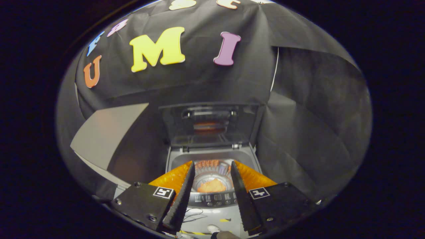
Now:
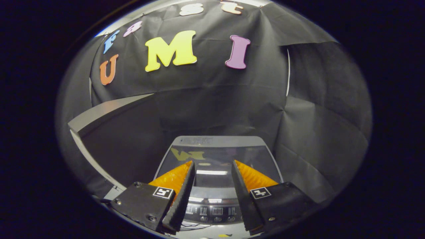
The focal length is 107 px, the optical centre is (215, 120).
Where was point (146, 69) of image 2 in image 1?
[133, 69]
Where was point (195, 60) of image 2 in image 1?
[183, 59]
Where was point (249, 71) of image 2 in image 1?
[236, 67]
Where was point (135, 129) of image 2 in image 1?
[142, 141]
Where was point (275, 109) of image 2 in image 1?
[258, 103]
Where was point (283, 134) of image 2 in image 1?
[265, 126]
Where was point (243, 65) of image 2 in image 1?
[231, 62]
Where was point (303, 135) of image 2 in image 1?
[283, 129]
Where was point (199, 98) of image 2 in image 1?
[187, 94]
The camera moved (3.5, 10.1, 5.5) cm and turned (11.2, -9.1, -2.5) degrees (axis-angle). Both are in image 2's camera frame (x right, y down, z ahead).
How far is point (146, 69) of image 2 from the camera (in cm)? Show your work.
Same point in image 1: (133, 69)
Lens distortion: too large to triangulate
Estimated depth ≈ 52.7 cm
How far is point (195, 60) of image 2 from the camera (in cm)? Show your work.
Same point in image 1: (183, 59)
Lens distortion: too large to triangulate
Estimated depth ≈ 55.7 cm
